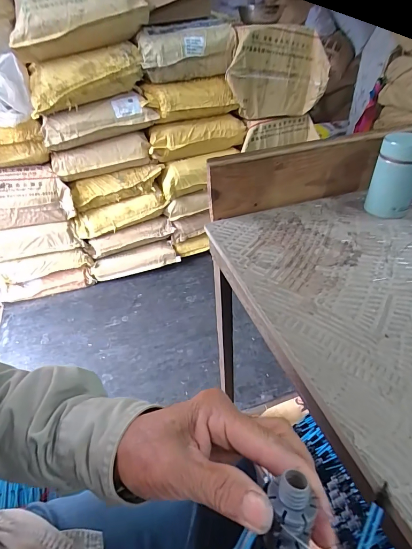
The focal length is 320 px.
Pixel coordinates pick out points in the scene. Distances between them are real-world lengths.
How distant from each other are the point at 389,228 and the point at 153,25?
1.16 metres

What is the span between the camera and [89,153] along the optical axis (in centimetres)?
125.5

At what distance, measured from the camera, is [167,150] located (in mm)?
1337

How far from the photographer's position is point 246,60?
1.23 metres

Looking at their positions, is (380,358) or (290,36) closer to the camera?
(380,358)

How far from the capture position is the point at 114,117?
119.5cm

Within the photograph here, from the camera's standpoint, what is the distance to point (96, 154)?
1.27 metres

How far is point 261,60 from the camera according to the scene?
125.2cm

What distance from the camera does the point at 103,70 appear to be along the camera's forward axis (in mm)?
1129

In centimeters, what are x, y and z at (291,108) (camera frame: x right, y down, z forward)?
(37.5, -73.0, 140.9)

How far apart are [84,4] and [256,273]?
1.23m

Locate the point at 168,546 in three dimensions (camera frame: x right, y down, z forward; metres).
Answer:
(-0.046, 0.332, 0.392)

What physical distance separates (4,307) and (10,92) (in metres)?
0.88

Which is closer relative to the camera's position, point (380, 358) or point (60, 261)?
point (380, 358)

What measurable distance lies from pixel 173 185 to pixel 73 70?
1.769ft

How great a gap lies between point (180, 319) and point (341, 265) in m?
0.98

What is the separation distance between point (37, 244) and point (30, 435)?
1.30 meters

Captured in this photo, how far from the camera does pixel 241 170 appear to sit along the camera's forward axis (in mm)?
486

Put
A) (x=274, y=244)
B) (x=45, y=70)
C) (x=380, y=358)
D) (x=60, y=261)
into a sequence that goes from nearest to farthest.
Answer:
(x=380, y=358)
(x=274, y=244)
(x=45, y=70)
(x=60, y=261)

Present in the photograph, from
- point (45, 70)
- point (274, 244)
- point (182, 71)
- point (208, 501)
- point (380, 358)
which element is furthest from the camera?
point (182, 71)

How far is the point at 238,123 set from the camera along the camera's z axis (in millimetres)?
1369

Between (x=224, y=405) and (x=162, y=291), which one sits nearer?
(x=224, y=405)

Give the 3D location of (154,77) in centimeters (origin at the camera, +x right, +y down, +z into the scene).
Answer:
(-19.2, -73.2, 119.4)
